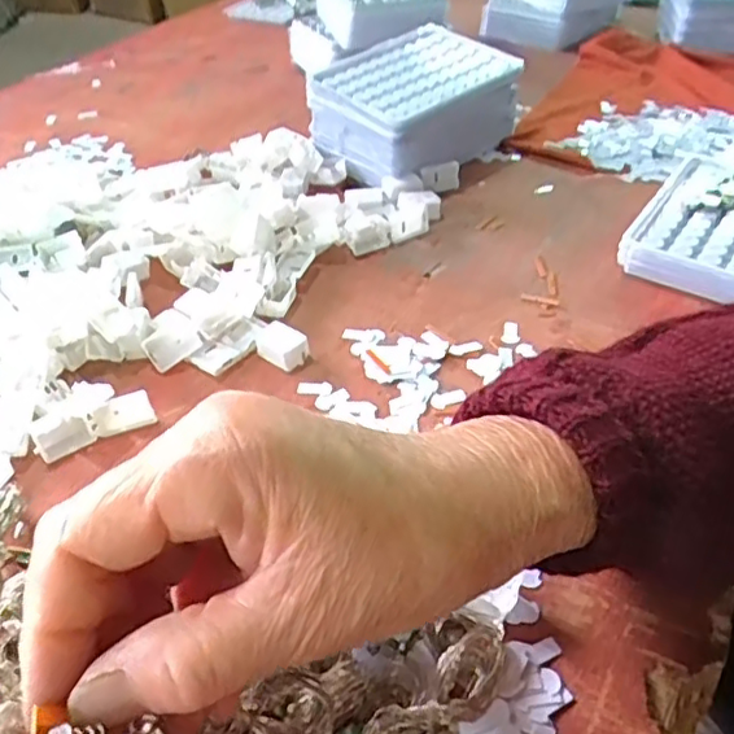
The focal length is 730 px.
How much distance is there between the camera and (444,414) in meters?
0.36

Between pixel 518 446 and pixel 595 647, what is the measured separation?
105mm

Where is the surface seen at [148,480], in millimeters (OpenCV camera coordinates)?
(-49, 26, 165)

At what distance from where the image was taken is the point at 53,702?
0.16 metres

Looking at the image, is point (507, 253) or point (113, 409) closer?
point (113, 409)

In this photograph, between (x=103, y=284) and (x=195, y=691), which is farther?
(x=103, y=284)

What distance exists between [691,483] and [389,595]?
0.10 m

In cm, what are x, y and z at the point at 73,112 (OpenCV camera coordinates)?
(-26.7, -23.2, 66.5)

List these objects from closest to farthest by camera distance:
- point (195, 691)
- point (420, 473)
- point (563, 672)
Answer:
1. point (195, 691)
2. point (420, 473)
3. point (563, 672)

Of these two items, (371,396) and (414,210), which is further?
(414,210)

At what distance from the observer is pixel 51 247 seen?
1.426 ft

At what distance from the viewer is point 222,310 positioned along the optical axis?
0.40 metres

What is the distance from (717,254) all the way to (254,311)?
0.27 metres

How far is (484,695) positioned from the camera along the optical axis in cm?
23.7

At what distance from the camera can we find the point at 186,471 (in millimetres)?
164

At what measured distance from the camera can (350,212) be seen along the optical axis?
47.6cm

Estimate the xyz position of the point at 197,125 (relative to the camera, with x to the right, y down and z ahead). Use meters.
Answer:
(-0.148, -0.212, 0.639)

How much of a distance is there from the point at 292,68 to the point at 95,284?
0.40m

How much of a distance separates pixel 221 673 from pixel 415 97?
422mm

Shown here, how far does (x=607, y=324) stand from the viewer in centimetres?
40.4

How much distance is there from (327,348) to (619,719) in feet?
0.74

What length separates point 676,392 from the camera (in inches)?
9.08

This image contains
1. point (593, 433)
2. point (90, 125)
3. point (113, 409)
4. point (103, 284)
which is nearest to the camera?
point (593, 433)
